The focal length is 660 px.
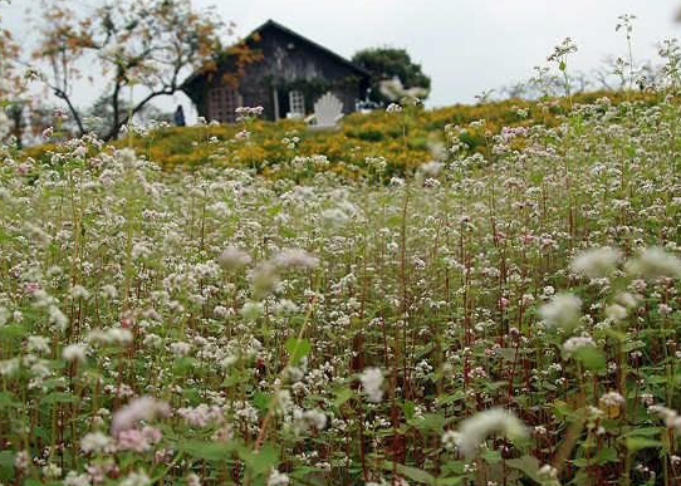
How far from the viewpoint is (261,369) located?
4.36 meters

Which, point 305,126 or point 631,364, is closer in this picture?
point 631,364

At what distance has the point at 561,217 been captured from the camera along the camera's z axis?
223 inches

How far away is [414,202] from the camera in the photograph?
27.8ft

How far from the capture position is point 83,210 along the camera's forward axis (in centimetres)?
335

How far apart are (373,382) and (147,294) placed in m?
2.45

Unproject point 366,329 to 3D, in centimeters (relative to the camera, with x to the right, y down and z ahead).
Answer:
(19, 64, 482)

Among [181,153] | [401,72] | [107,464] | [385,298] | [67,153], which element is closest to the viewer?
[107,464]

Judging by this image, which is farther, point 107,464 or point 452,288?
point 452,288

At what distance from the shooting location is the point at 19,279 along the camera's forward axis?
4036 millimetres

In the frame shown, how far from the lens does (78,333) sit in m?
3.54

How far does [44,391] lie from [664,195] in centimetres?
422

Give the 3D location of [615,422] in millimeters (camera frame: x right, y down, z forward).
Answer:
(1263, 829, 3098)

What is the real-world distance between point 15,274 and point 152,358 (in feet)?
4.03

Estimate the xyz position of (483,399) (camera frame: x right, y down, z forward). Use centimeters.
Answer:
(80, 88, 373)

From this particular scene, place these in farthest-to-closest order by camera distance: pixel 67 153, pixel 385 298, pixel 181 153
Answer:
1. pixel 181 153
2. pixel 385 298
3. pixel 67 153

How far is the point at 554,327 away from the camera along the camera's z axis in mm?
3895

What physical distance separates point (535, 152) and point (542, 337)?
96.8 inches

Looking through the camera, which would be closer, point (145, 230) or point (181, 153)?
point (145, 230)

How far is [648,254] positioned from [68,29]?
1400 inches

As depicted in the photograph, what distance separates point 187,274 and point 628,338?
2263 millimetres

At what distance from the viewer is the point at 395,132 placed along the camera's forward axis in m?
16.1

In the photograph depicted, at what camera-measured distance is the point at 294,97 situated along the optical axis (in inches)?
1565
